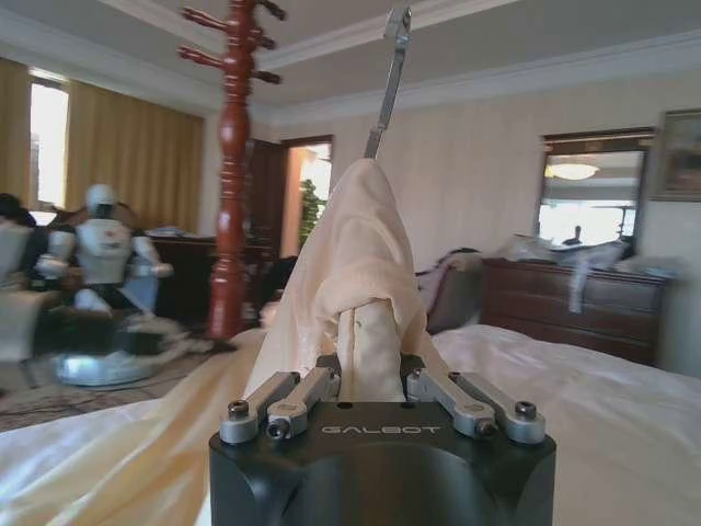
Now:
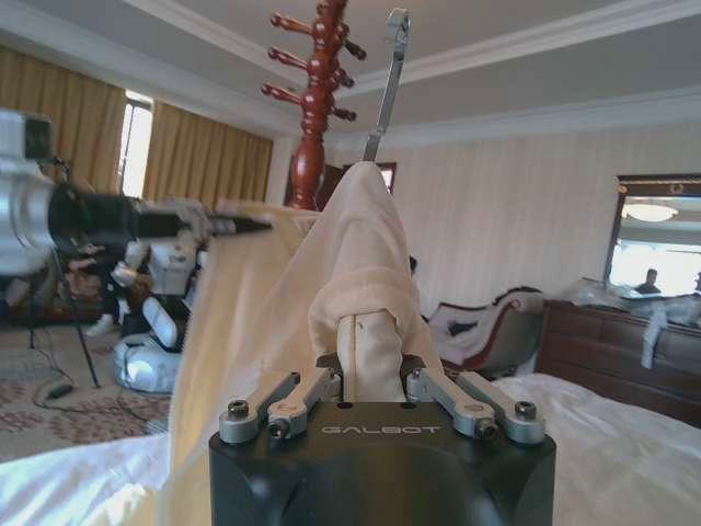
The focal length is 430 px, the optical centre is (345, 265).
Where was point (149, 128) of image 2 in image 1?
[64, 110]
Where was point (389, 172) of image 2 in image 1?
[326, 145]
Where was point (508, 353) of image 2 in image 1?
[452, 312]
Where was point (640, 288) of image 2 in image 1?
[567, 242]
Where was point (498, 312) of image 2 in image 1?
[441, 274]
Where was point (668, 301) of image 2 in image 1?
[591, 250]
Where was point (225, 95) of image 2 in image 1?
[146, 71]
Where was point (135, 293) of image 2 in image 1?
[66, 285]
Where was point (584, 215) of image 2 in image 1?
[513, 175]
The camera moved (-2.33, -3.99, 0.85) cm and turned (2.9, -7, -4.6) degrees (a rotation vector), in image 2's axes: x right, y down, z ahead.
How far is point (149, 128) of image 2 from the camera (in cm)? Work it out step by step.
In image 1: (64, 110)
Lens distortion: small
Without the rotation = (64, 110) rotated by (-2.9, 7, 4.6) degrees = (149, 125)
Parallax in y = 125 − 128 = -3 px, too small to triangulate
Depth by eye ≈ 475.2 cm
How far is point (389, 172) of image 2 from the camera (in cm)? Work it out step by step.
In image 1: (326, 145)
Lens distortion: small
Without the rotation = (326, 145) rotated by (-2.9, 7, 4.6) degrees = (387, 169)
Parallax in y = 169 − 172 = -3 px, too small to triangulate
Depth by eye ≈ 502.1 cm
